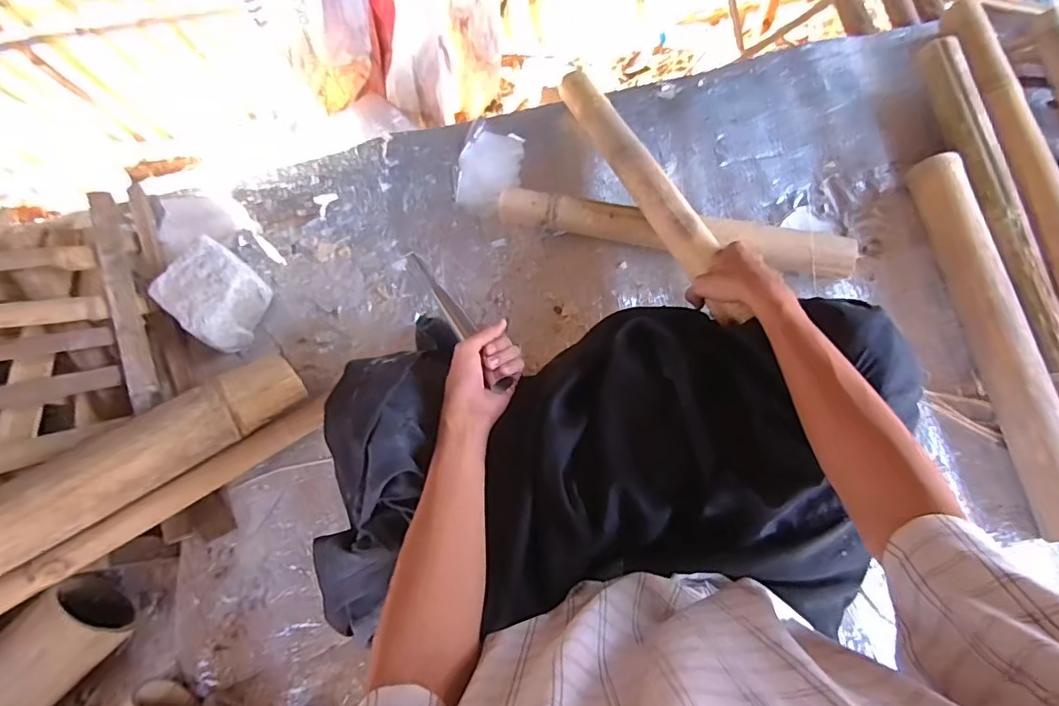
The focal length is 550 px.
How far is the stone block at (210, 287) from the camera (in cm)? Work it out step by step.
Opposite edges: (172, 261), (254, 339)
Actual size: about 16.6 cm
Apparent size = sqrt((254 - 172)^2 + (339 - 261)^2) = 113 px
Depth = focal length * actual size / apparent size = 550 * 16.6 / 113 = 80.8 cm
